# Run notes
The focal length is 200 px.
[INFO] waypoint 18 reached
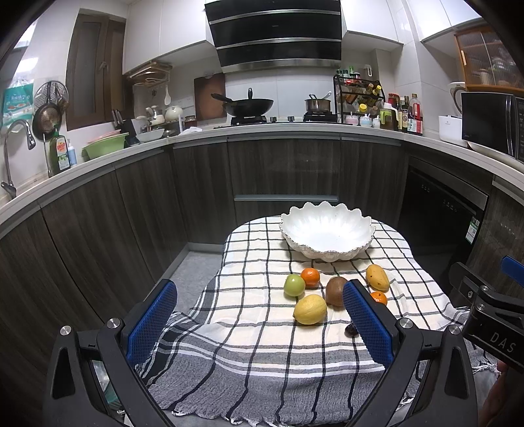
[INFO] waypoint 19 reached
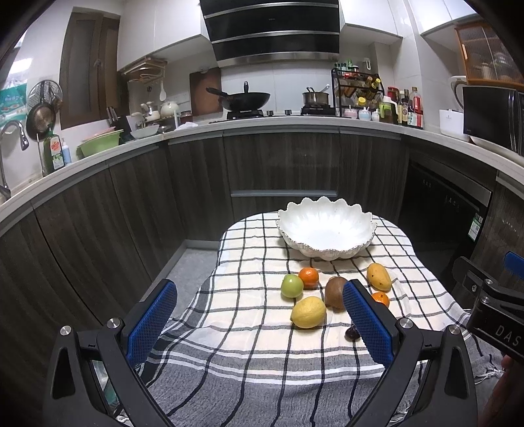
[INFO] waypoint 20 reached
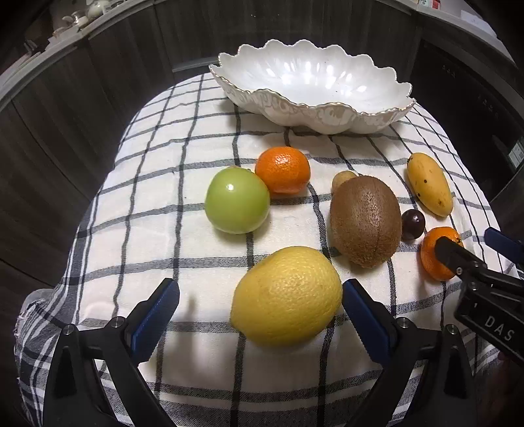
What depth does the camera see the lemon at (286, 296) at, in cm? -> In this image, the depth of the lemon at (286, 296) is roughly 8.6 centimeters.
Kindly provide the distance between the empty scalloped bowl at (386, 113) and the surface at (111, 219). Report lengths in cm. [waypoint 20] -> The straight-line distance between the empty scalloped bowl at (386, 113) and the surface at (111, 219) is 29.7 centimeters.
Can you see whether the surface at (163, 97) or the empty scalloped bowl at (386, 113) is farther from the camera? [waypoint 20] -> Between the surface at (163, 97) and the empty scalloped bowl at (386, 113), the more distant from the lens is the surface at (163, 97).
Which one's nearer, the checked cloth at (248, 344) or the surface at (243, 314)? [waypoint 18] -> Looking at the checked cloth at (248, 344) and the surface at (243, 314), what sits nearer the lens is the checked cloth at (248, 344).
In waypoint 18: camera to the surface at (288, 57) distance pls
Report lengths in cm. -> The z-distance from the camera to the surface at (288, 57) is 102.3 centimeters.
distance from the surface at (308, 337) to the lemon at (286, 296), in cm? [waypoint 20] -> The straight-line distance between the surface at (308, 337) and the lemon at (286, 296) is 2.7 centimeters.
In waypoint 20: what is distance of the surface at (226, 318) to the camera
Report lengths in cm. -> The distance between the camera and the surface at (226, 318) comes out to 12.8 centimeters.
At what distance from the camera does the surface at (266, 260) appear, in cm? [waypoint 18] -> As far as I can tell, the surface at (266, 260) is 53.7 centimeters from the camera.
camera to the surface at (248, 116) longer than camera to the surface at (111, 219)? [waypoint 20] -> yes
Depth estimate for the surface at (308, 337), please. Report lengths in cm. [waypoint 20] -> The distance between the camera and the surface at (308, 337) comes out to 8.7 centimeters.
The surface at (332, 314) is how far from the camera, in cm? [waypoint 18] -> From the lens, the surface at (332, 314) is about 35.9 centimeters away.
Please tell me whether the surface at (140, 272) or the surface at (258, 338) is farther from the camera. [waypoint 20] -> Looking at the surface at (140, 272) and the surface at (258, 338), the one further back is the surface at (140, 272).
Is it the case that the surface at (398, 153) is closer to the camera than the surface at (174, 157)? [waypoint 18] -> yes
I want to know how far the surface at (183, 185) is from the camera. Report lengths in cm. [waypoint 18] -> The surface at (183, 185) lies at roughly 116.9 centimeters from the camera.
